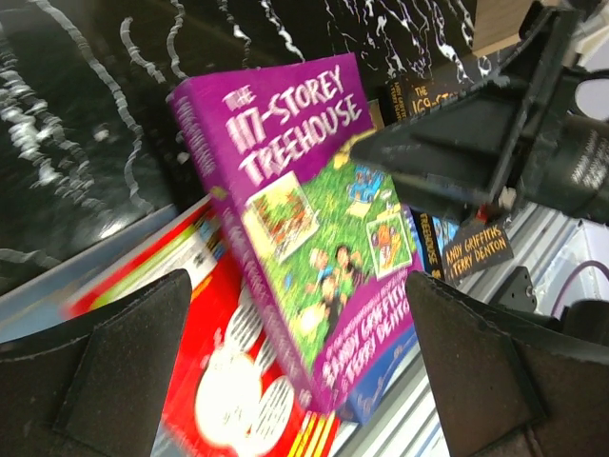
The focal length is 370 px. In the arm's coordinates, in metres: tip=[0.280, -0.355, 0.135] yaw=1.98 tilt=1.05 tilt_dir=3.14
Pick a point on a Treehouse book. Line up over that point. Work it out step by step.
Treehouse book: pixel (320, 238)
Going straight down, the gripper lands at: (219, 269)
Gap right in the picture ~ 0.052 m
Gap up in the picture ~ 0.019 m
Picture right, in the arm's axes = (cos(yaw), sin(yaw)) = (cos(1.98), sin(1.98)) = (-0.398, 0.917)
Picture up, in the arm's axes = (-sin(yaw), cos(yaw)) = (-0.917, -0.398)
Move = gap right * picture right + gap up * picture up = 0.052 * (-0.398, 0.917) + 0.019 * (-0.917, -0.398) = (-0.038, 0.040) m
Goal = tip + move = (0.280, -0.355) + (-0.038, 0.040) = (0.242, -0.315) m
Distance to move = sqrt((-0.038)**2 + 0.040**2) = 0.055 m
Lined up to begin with (within 0.02 m)? 0.055 >= 0.02, so no
